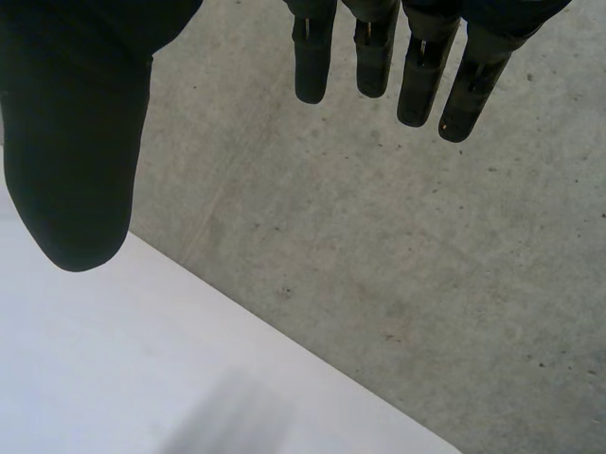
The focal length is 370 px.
Point to the table. Format: JSON Answer: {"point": [115, 359]}
